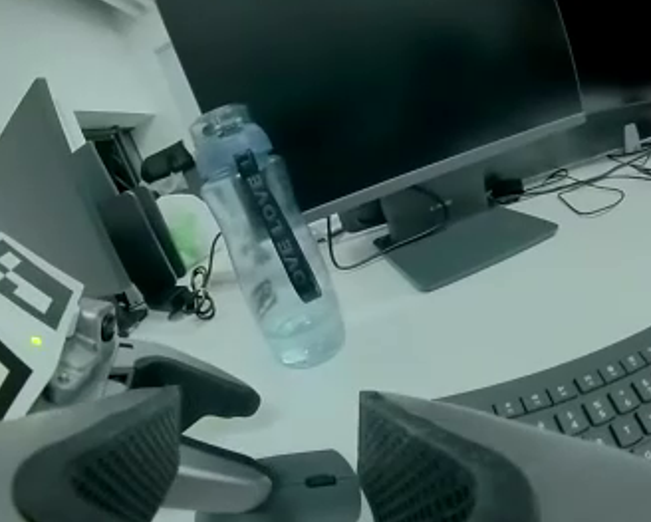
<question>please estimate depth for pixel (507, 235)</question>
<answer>roughly 38.5 cm</answer>
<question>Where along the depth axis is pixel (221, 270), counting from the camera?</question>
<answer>roughly 64.9 cm</answer>
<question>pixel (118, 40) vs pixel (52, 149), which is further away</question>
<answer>pixel (118, 40)</answer>
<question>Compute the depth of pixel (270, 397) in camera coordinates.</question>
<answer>roughly 27.1 cm</answer>
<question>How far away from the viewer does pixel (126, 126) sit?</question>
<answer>roughly 228.5 cm</answer>
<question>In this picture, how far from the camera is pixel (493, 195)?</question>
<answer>roughly 48.4 cm</answer>
